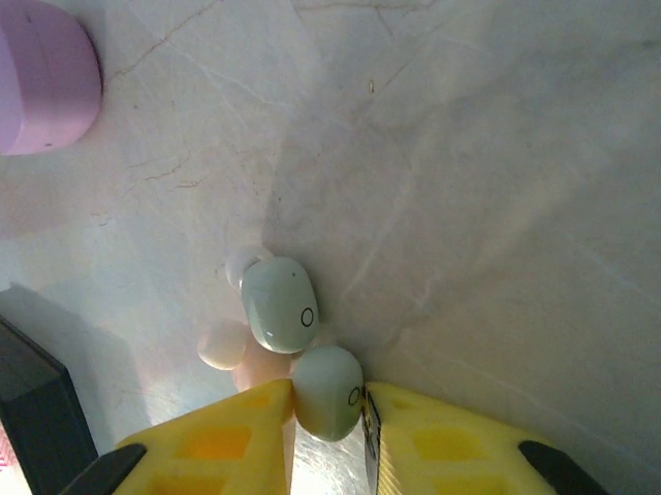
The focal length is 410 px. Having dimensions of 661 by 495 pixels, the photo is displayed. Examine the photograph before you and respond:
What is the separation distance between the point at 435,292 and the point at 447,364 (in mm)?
14

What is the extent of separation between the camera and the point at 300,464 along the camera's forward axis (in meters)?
0.121

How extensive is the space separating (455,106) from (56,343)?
32.8 centimetres

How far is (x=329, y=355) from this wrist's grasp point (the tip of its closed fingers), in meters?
0.013

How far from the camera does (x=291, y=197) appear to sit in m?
0.089

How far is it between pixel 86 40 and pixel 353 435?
5.38 inches

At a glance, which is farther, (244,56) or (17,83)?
(17,83)

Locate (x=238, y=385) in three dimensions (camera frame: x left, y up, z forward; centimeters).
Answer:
(2.3, -3.6, 10.8)

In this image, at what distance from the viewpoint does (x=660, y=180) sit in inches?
1.89

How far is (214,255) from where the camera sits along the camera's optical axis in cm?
11.7

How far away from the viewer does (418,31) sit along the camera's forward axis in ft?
0.199

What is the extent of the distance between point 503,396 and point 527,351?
0.011m

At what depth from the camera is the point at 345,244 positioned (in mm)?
83

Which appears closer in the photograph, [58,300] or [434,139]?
[434,139]

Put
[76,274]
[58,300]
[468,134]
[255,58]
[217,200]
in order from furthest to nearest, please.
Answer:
[58,300]
[76,274]
[217,200]
[255,58]
[468,134]

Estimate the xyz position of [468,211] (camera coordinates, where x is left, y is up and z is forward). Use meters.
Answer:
(-0.023, 0.006, 0.064)

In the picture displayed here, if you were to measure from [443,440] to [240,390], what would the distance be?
5.7 cm

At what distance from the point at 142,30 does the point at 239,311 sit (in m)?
0.080

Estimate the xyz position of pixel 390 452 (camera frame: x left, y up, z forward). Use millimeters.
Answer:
(-10, -32, 63)

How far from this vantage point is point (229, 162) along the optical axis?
0.326ft

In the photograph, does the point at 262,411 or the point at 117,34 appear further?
the point at 117,34

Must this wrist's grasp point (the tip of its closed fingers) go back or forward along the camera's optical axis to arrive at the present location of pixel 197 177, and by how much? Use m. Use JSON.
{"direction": "forward", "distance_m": 0.017}

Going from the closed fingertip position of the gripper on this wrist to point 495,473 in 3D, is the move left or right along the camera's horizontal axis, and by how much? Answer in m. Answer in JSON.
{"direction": "right", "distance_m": 0.022}

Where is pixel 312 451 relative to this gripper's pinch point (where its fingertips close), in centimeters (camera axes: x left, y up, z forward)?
(0.5, -2.2, 2.1)

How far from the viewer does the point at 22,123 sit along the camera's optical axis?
11.8 centimetres

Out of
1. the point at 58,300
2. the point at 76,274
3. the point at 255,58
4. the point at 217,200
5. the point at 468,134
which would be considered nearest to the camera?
the point at 468,134

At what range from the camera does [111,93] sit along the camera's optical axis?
0.417ft
